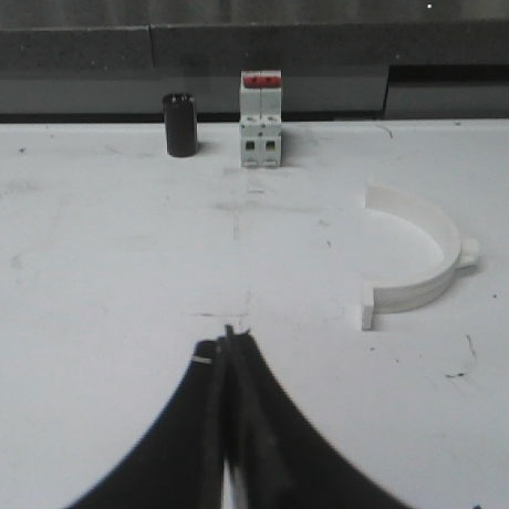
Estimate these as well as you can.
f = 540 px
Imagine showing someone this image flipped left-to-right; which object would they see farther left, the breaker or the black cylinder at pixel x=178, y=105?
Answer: The breaker.
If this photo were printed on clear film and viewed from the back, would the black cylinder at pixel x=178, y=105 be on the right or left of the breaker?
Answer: Right.
